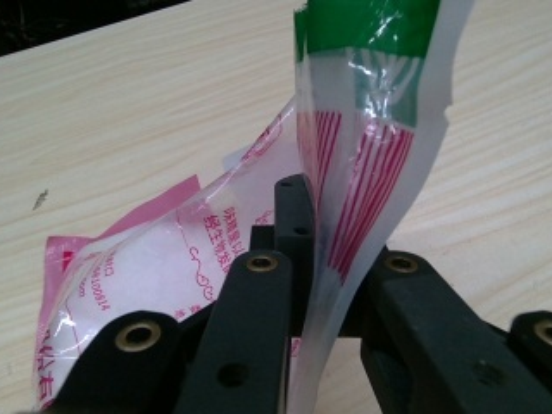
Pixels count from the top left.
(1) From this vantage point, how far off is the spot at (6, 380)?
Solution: 16.9cm.
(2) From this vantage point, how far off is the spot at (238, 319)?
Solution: 6.0cm.
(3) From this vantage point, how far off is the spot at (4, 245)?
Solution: 21.7cm.
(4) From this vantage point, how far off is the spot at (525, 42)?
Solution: 26.6cm.
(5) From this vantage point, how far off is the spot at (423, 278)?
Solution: 7.1cm.
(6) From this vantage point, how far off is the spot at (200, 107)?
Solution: 27.0cm.
